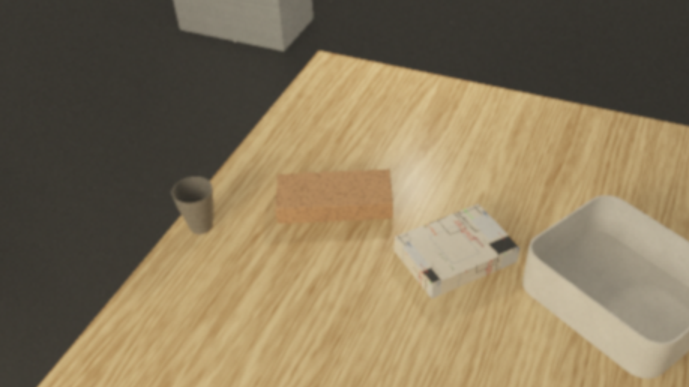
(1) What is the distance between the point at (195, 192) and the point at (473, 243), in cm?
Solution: 42 centimeters.
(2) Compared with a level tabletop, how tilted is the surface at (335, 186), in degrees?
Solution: 0°.
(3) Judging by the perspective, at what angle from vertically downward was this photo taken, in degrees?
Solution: 48°.
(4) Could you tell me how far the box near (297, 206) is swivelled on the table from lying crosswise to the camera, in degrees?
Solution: 1°.
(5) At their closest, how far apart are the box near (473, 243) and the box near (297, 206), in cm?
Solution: 6 centimeters.
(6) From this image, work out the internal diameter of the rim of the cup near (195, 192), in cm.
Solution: 6 centimeters.
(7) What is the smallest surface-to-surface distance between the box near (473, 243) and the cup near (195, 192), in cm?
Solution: 27 centimeters.
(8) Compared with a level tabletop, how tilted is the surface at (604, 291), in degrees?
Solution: 0°.
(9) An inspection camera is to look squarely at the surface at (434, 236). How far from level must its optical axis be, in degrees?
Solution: 90°.
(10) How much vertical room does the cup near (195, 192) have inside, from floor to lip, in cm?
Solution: 7 centimeters.
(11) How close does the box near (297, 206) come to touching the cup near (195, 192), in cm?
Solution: 9 centimeters.
